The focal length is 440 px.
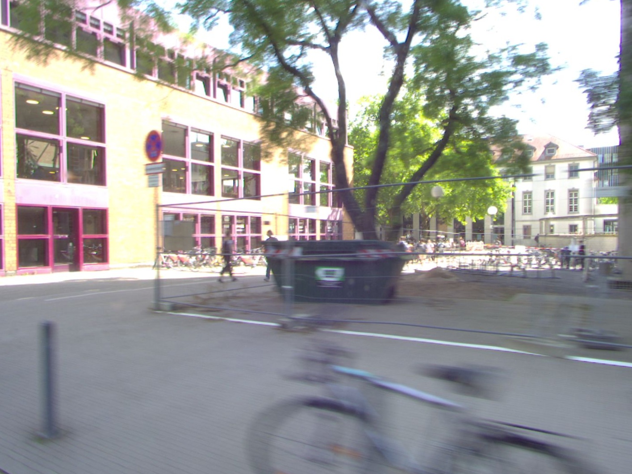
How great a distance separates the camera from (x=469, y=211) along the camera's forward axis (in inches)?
1881

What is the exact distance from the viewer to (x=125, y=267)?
70.5 ft

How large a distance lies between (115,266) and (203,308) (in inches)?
570

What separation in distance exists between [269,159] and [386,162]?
125 inches

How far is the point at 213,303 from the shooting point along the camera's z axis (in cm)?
914

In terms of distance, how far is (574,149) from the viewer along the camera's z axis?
201ft

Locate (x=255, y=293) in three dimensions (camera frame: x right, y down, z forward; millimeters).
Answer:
(-1539, 1385, 11324)

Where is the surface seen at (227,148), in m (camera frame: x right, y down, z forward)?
(-6.12, -5.93, 31.05)

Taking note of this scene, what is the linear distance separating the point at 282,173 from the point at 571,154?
159 ft

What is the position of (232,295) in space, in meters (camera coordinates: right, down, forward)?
(-2.01, 1.37, 10.67)

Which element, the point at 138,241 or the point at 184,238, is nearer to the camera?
the point at 184,238

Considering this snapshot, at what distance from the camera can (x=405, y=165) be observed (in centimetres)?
1867

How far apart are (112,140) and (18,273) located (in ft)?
22.6

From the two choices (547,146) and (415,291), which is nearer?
(415,291)

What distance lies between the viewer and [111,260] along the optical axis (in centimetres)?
2091

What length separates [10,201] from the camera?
57.4ft

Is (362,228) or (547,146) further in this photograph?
(547,146)

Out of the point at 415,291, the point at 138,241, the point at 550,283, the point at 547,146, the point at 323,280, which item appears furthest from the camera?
the point at 547,146

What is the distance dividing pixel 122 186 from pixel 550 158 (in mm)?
59097

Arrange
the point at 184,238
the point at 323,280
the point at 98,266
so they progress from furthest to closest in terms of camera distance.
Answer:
the point at 98,266 > the point at 184,238 > the point at 323,280

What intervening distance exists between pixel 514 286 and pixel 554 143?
5683 cm

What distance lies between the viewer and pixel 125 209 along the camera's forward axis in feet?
70.4

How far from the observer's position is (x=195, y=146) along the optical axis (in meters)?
30.5
